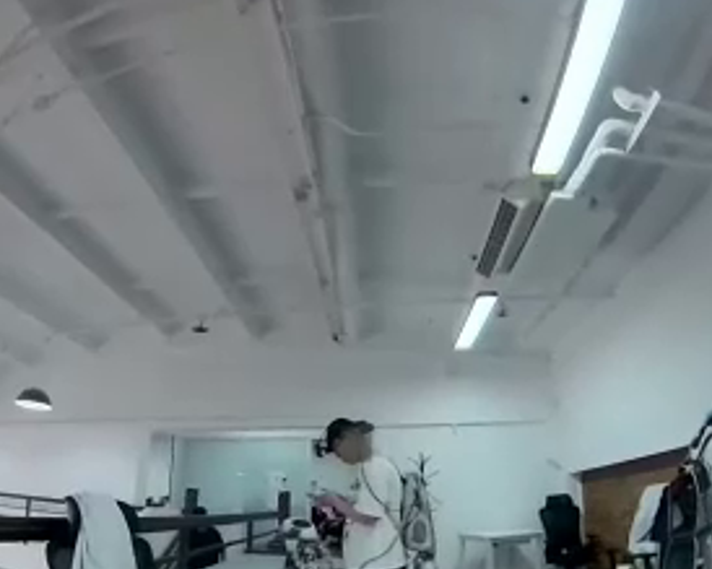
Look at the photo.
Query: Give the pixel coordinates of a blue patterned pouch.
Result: not in the image
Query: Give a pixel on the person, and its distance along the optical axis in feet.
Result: [367, 507], 5.5 feet
